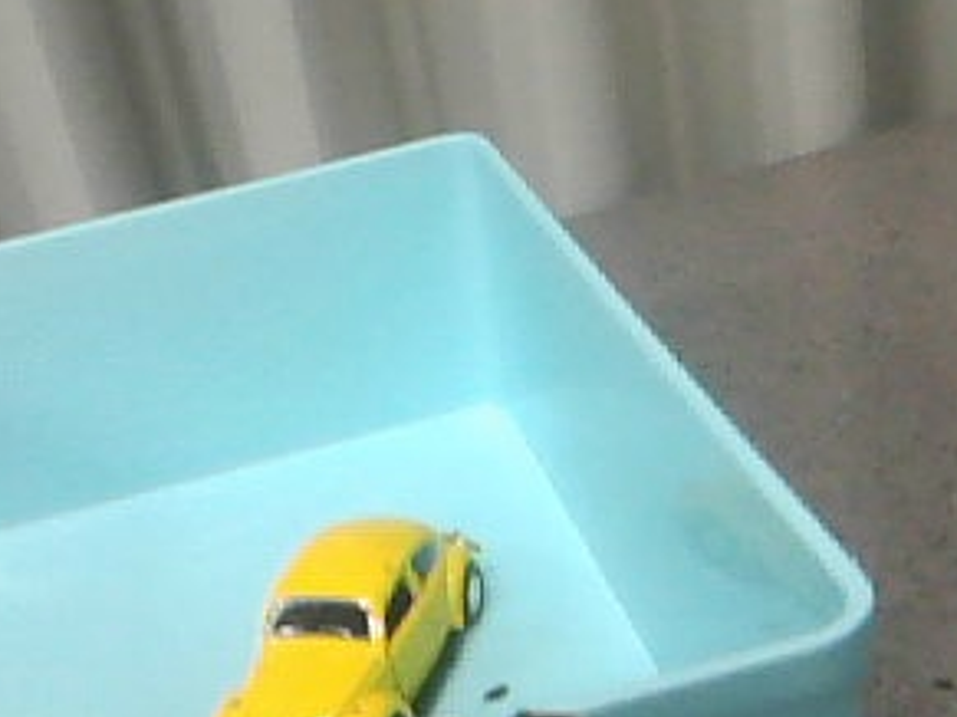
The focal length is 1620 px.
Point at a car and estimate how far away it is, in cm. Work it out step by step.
Pixel: (366, 610)
Endpoints: (268, 613), (412, 706)
Size in pixels = √((412 − 268)² + (706 − 613)²) = 171 px
Physical size ≈ 4.4 cm
Depth = focal length × physical size ÷ size in pixels = 1620 × 4.4 ÷ 171 = 41.7 cm
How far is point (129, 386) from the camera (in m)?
0.540
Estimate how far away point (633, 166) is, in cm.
77.0
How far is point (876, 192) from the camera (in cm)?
71.1
